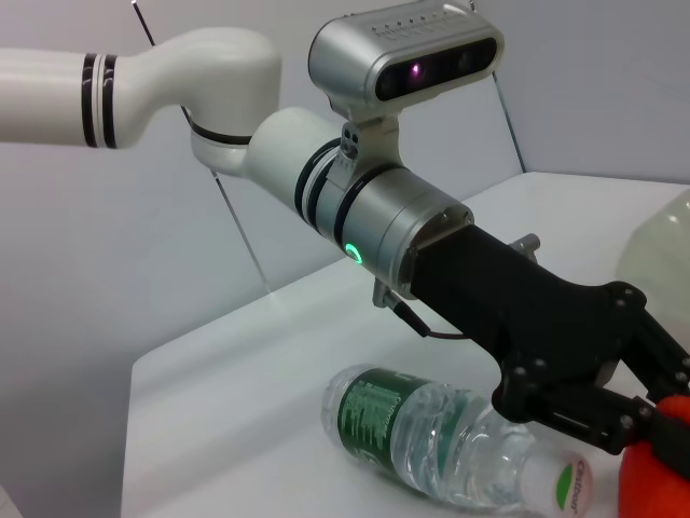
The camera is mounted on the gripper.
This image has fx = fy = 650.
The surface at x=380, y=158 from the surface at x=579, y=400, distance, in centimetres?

15.6 cm

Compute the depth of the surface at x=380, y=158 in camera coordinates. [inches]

13.5 in

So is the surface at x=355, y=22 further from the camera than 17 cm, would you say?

yes

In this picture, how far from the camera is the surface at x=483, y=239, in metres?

0.321 m

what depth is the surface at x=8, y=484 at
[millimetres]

825 mm

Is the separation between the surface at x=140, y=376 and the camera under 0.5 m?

no

